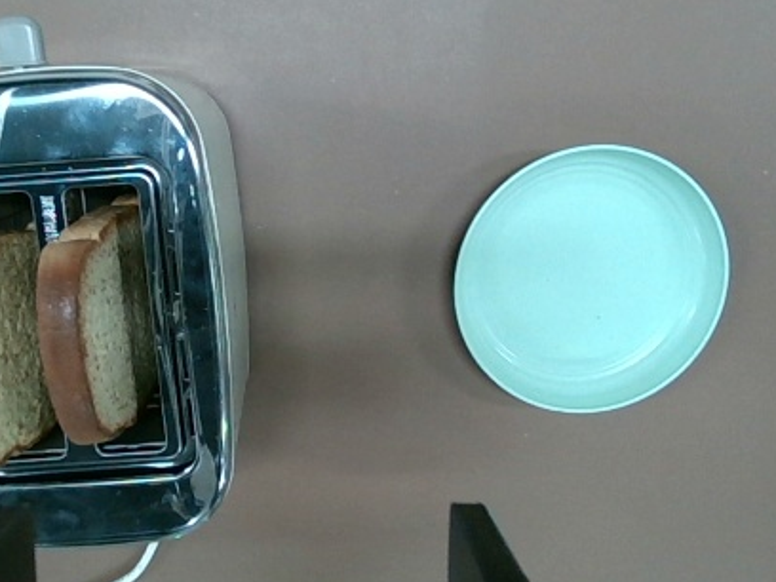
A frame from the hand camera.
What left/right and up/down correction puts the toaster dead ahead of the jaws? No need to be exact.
11 centimeters to the left, 9 centimeters up
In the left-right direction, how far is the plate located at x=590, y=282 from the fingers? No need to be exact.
23 centimeters to the right
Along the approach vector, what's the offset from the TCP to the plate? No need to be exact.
38 centimeters
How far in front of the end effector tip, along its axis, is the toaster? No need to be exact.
19 centimeters
